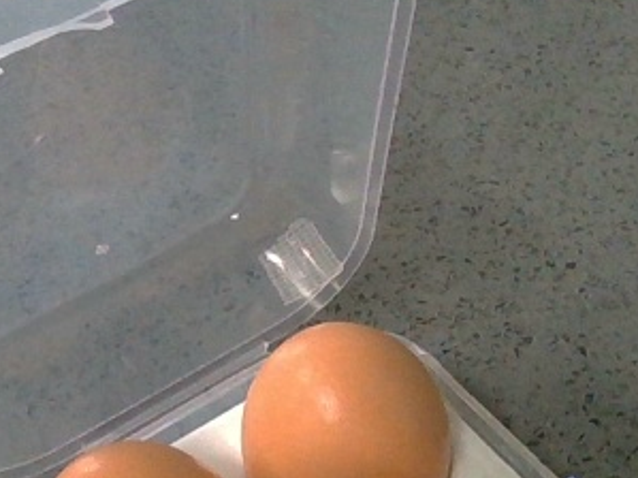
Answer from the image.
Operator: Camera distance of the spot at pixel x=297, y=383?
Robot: 6.3 inches
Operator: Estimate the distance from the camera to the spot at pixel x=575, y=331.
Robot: 9.5 inches
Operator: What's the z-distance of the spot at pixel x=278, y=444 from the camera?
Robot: 6.2 inches
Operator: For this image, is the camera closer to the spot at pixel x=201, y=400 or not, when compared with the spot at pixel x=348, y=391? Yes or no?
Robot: No
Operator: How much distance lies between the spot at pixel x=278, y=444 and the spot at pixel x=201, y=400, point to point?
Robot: 1.3 inches
